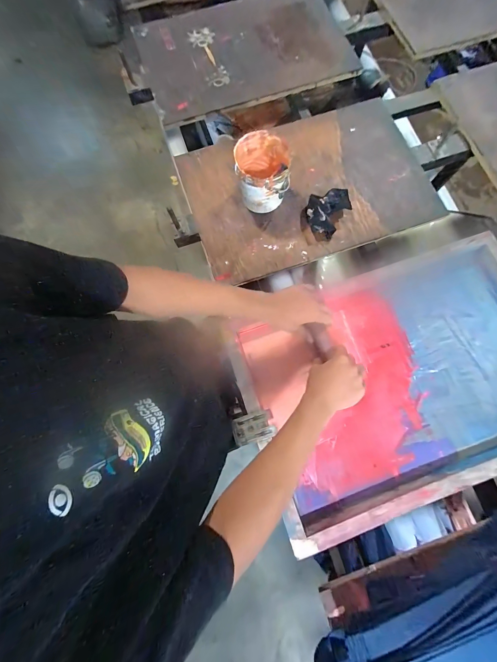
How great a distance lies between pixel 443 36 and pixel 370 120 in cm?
88.3

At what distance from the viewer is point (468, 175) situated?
1.692 m

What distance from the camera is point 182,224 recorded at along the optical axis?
699 millimetres

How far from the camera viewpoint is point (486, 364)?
595 mm

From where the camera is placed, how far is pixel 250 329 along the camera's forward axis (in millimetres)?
609

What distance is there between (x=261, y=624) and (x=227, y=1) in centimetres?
273.2

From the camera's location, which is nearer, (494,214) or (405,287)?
(405,287)

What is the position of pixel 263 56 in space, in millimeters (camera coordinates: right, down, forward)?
(47, -826, 786)

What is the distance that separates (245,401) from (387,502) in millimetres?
315

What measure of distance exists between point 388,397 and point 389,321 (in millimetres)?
166

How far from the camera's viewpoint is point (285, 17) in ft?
2.620

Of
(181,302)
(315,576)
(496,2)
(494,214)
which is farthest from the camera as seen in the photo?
(494,214)

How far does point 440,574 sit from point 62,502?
63.7 cm

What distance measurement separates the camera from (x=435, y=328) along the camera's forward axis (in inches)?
23.76

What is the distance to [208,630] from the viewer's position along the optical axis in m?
1.589

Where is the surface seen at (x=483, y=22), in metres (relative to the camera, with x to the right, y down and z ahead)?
(0.953, -1.252, 1.043)

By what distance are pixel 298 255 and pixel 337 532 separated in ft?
1.857

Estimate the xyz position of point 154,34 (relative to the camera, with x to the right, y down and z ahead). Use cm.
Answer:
(-30.4, -96.8, 85.6)

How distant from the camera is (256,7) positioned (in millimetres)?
840

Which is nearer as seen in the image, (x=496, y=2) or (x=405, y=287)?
(x=405, y=287)

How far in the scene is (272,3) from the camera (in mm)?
855

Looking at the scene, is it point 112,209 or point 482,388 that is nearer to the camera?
point 482,388

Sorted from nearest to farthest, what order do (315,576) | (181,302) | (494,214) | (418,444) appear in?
(181,302), (418,444), (315,576), (494,214)
